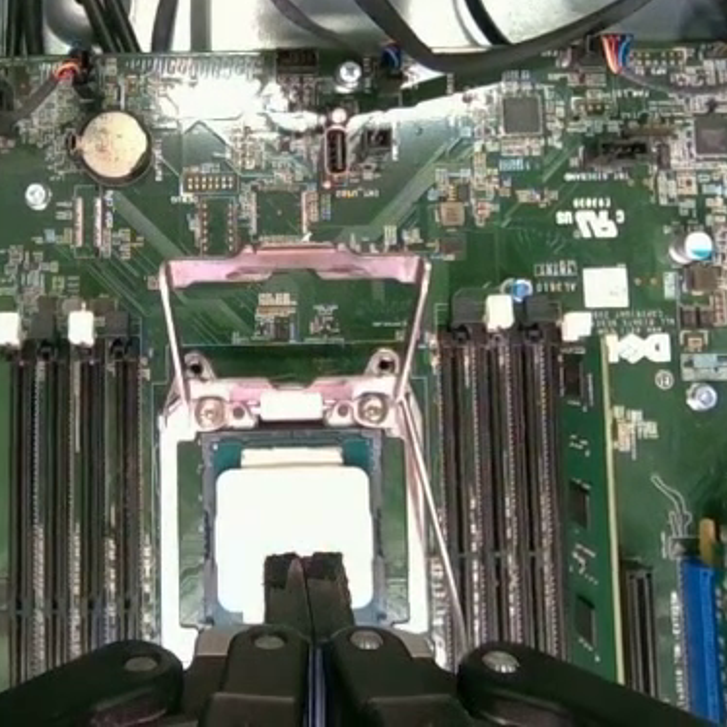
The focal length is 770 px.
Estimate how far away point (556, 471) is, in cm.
21.9
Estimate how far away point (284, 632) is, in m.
0.109
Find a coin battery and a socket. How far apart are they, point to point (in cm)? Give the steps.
Coin battery: at (107, 144), depth ≈ 22.8 cm
Socket: at (208, 529), depth ≈ 22.0 cm
Difference across the image ≈ 11.5 cm
Depth difference = 22.8 - 22.0 = 0.8 cm
Total distance = sqrt(difference across the image^2 + depth difference^2) = sqrt(11.5^2 + 0.8^2) = 11.5 cm
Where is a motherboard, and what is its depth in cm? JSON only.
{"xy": [224, 183], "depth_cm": 23.3}
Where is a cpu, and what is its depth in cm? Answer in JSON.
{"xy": [290, 519], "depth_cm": 21.4}
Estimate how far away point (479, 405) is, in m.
0.223
